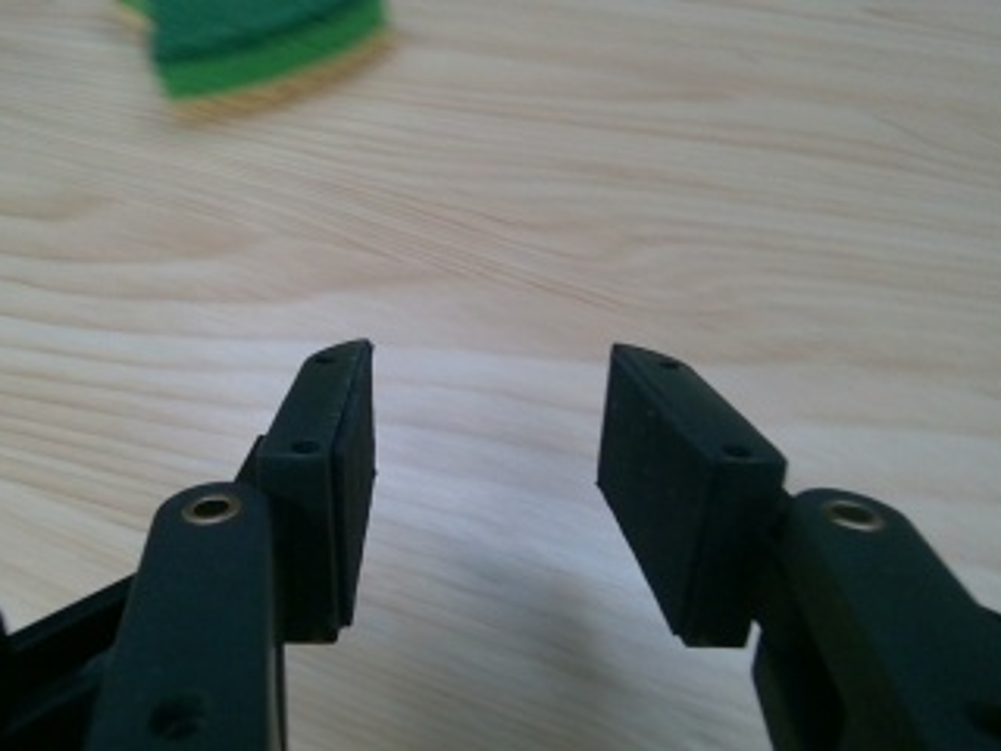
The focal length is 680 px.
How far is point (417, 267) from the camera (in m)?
0.176
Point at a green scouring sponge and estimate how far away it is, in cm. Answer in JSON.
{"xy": [242, 54], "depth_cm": 20.1}
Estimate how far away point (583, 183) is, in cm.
19.1
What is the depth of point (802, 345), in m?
0.157
